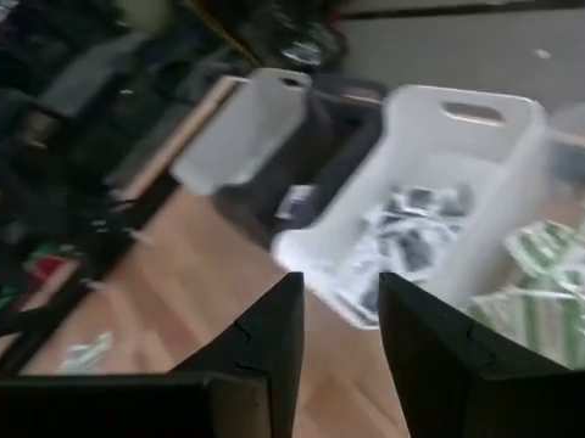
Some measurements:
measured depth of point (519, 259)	0.249 metres.
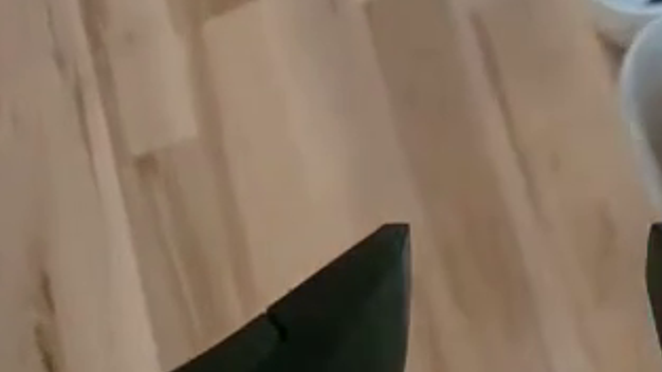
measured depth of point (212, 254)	0.316 metres.
